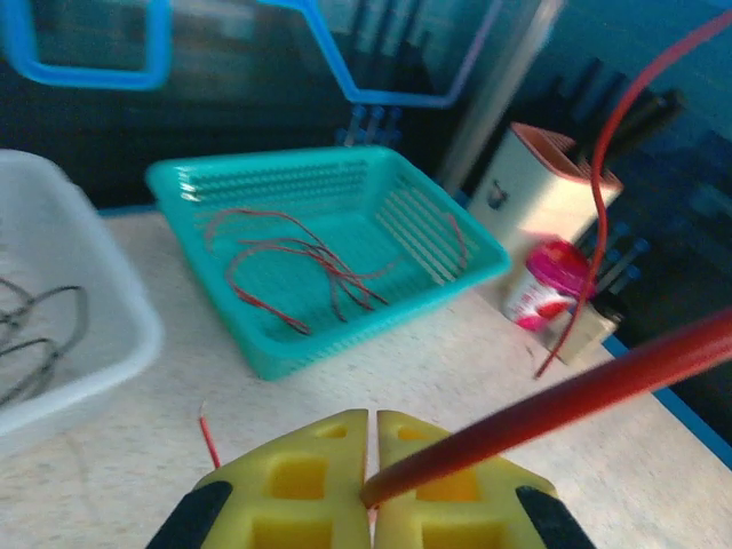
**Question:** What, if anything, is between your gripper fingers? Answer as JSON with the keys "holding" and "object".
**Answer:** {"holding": true, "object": "red wire"}

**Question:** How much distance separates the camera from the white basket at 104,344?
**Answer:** 34.6 cm from the camera.

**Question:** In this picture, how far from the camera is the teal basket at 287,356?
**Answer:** Its depth is about 33.4 cm.

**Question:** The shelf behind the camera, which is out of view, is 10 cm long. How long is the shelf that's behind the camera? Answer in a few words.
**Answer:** 10 cm

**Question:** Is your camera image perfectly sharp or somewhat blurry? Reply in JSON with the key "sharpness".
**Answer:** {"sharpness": "somewhat blurry"}

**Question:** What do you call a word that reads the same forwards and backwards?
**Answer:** A word that reads the same in both directions is called a palindrome.

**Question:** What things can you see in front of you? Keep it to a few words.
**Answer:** Baskets, wires, a small container, a pale holder

